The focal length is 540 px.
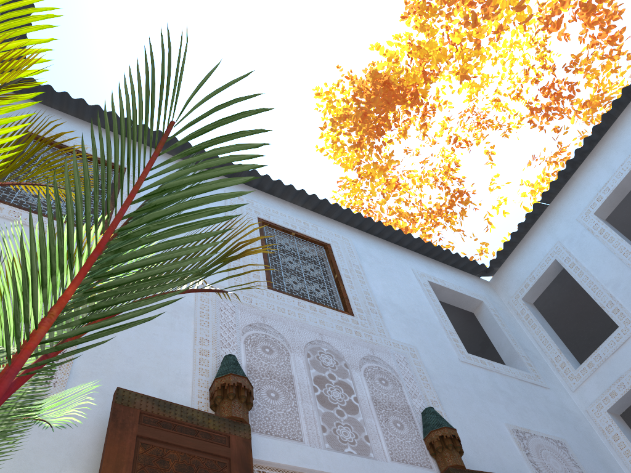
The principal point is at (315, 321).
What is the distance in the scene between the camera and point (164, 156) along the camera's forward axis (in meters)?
4.22

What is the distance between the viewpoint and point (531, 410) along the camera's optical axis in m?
3.81

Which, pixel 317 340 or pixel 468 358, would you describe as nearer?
pixel 317 340

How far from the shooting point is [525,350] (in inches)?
181

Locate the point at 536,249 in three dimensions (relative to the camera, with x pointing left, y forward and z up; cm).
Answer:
(-209, 511, 69)

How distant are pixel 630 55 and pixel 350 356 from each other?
685cm

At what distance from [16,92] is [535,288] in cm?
454

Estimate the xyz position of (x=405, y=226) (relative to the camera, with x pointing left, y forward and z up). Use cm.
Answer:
(-153, 917, 161)

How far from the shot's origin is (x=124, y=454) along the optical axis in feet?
6.12

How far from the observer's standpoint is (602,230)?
448cm

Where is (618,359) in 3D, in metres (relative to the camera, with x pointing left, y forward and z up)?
(-2.26, 4.03, -0.29)

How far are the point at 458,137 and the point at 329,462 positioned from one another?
1097cm

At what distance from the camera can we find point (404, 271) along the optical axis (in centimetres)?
471

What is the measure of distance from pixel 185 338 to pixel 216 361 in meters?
0.20

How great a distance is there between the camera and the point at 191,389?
243 cm

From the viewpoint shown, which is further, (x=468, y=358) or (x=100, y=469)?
(x=468, y=358)

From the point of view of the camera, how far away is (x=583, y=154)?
4962mm

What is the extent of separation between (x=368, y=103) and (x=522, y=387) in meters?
5.79

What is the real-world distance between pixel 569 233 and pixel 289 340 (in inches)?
122

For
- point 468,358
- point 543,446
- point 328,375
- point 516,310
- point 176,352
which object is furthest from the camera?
point 516,310

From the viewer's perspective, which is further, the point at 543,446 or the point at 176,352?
the point at 543,446

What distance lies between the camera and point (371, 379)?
3.15 metres

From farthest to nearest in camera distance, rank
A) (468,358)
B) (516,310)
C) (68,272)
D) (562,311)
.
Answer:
(562,311) → (516,310) → (468,358) → (68,272)
